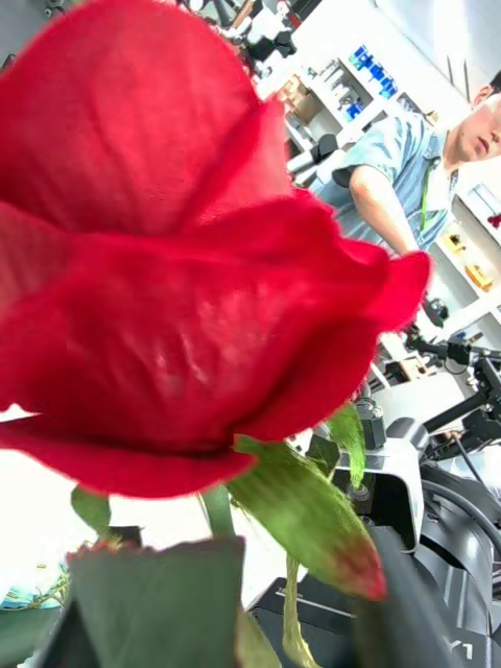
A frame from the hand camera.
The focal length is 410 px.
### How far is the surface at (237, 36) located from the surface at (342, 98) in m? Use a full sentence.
In the real scene, the surface at (237, 36) and the surface at (342, 98) are separated by 2.34m, point to point.

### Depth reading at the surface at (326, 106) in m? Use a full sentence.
The picture puts the surface at (326, 106) at a depth of 5.54m.

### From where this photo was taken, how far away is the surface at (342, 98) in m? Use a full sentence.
From where the picture was taken, the surface at (342, 98) is about 5.45m away.

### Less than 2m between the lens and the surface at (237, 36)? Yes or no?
No.

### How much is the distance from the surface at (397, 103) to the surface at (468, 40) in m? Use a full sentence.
The vector from the surface at (397, 103) to the surface at (468, 40) has a length of 0.98m.

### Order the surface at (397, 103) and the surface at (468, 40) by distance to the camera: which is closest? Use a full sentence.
Out of the surface at (397, 103) and the surface at (468, 40), closest to the camera is the surface at (468, 40).

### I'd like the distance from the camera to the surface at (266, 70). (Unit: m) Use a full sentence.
The distance between the lens and the surface at (266, 70) is 3.48m.

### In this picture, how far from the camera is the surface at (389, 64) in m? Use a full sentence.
The scene depth at the surface at (389, 64) is 4.39m.

